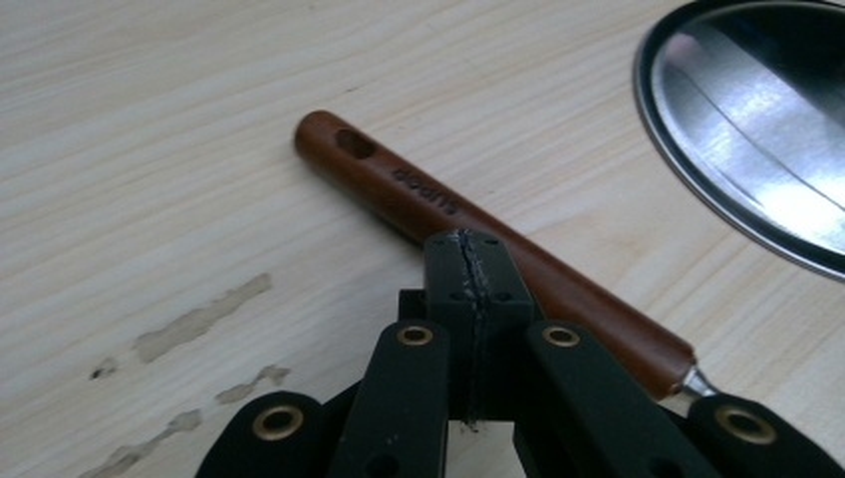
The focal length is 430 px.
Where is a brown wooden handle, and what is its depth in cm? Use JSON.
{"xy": [421, 206], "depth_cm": 12.4}
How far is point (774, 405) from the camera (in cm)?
11.5
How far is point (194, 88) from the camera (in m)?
0.166
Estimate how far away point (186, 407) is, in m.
0.111
